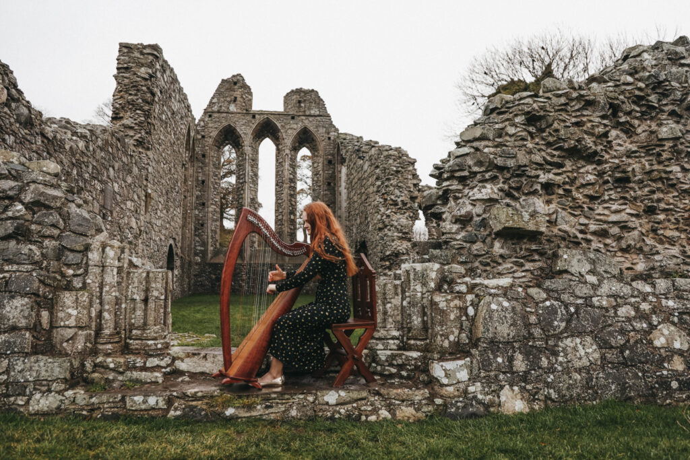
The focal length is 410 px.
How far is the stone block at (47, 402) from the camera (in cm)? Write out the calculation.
Endpoints: (29, 403), (66, 402)
Actual span ≈ 26.7 cm
Span in the image = √((66 − 29)² + (403 − 402)²) = 37 px
Distance = focal length × actual span ÷ span in the image = 410 × 26.7 ÷ 37 = 295.9 cm
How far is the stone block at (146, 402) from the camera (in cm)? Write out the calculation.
Endpoints: (126, 402), (167, 402)
Actual span ≈ 30.5 cm
Span in the image = 167 − 126 = 41 px
Distance = focal length × actual span ÷ span in the image = 410 × 30.5 ÷ 41 = 305.0 cm
